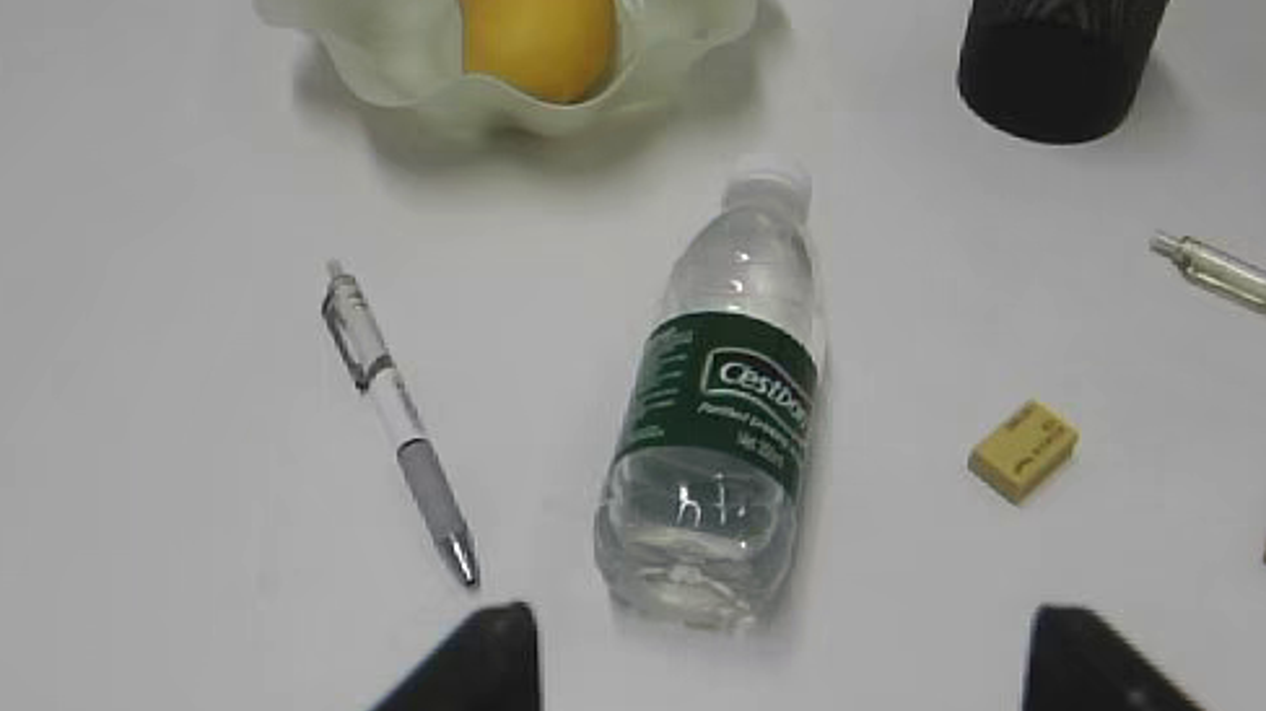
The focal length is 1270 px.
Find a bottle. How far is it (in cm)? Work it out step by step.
Position in the image: (693, 525)
Edge pixels: (639, 368), (810, 411)
Apparent size = √((810 − 639)² + (411 − 368)²) = 176 px
True size ≈ 5.4 cm
Depth = focal length × true size / apparent size = 1270 × 5.4 / 176 = 39.0 cm
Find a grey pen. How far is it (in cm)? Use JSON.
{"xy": [348, 317], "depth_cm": 45.7}
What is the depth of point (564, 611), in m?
0.389
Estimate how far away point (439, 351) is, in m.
0.454
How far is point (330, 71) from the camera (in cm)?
55.3
